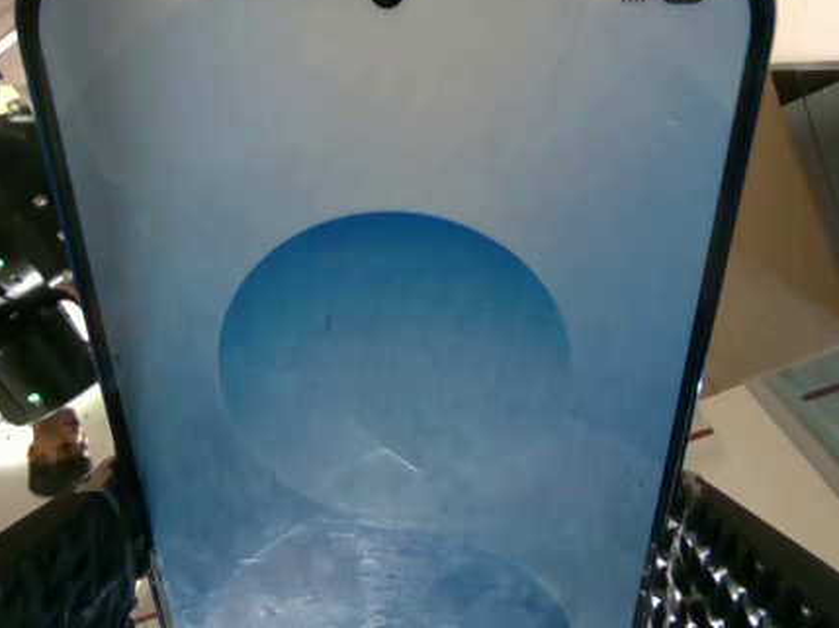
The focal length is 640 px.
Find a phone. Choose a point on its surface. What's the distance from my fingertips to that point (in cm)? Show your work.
Where the fingertips would meet: pixel (400, 501), depth ≈ 9.5 cm
Phone: pixel (397, 130), depth ≈ 6.5 cm
Forward = object depth - fingertip depth = 6.5 - 9.5 = -3.0 cm
Right of the fingertips ≈ 0.0 cm
Down from the fingertips ≈ -4.9 cm
Straight-line distance = √(forward² + right² + down²) = √((-3.0)² + 0.0² + (-4.9)²) = 5.7 cm
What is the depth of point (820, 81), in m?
0.793
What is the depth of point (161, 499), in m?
0.086
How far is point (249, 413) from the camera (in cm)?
7.9
